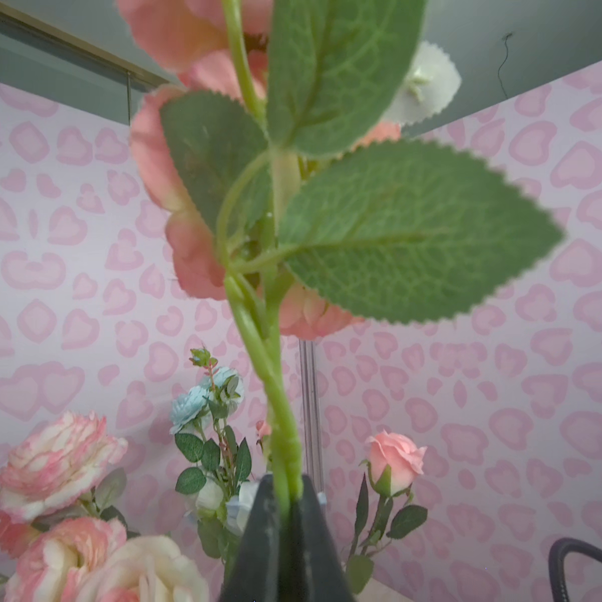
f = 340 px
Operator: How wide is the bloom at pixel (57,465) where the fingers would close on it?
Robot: 1.8 inches
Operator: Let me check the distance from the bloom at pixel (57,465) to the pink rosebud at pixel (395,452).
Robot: 11.5 inches
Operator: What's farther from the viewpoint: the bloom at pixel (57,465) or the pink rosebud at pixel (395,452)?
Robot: The pink rosebud
